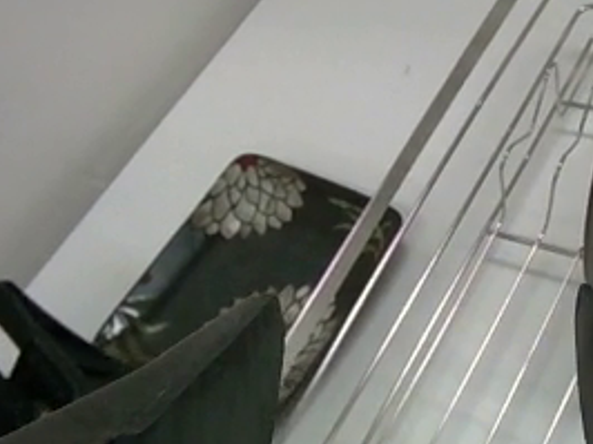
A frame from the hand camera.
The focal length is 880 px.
which of the spot at pixel (134, 166) and the spot at pixel (553, 184) does the camera see from farther away
Answer in JSON. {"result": "spot at pixel (134, 166)"}
Is distance camera to the spot at pixel (529, 355) smaller than 30 inches? Answer in JSON. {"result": true}
How far is the spot at pixel (101, 228) from where the picture was taken? (in inches) Answer in JSON. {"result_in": 31.4}
quick q: the spot at pixel (188, 141) under 40 inches from the cam? Answer in JSON. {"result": true}
What depth does the camera see the spot at pixel (186, 52) at? (in inches) Answer in JSON. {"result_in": 35.1}
From the viewpoint of this shot, is the spot at pixel (112, 36) under 72 inches away? Answer in JSON. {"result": true}
